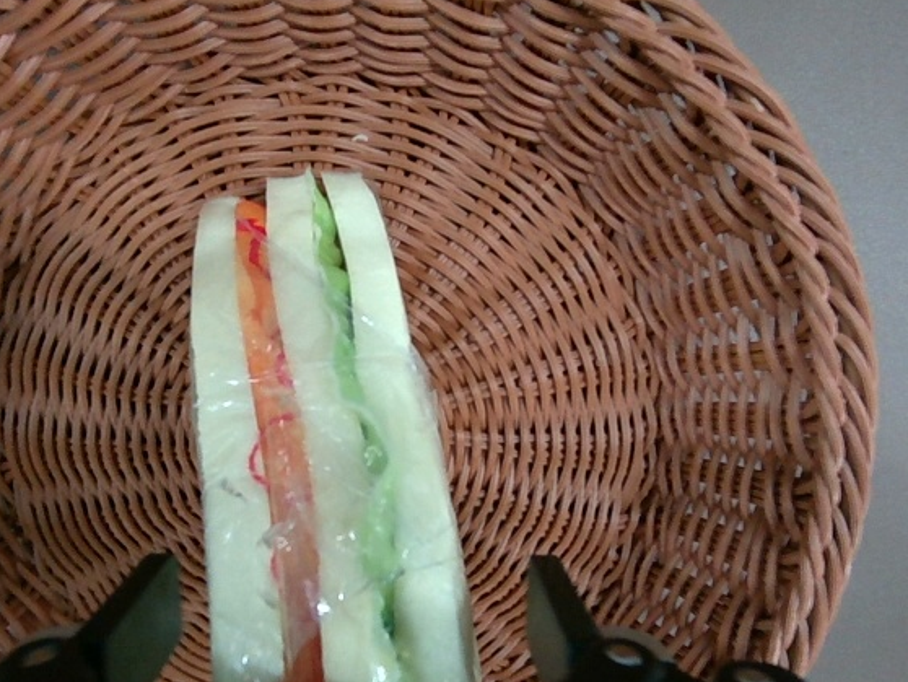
### Robot, how far forward along the approach axis is the basket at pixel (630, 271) from your fingertips (centimetres)? Return JSON.
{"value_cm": 3.9}

### Determine the vertical component, in the gripper camera image, of the basket's offset from the gripper's pointing line. Answer in centimetres. Return JSON. Use signs: + is up.
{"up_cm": 7.6}

### How far to the side of the end effector does the basket lie (centimetres)? Return JSON. Positive means left.
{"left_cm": -8.0}

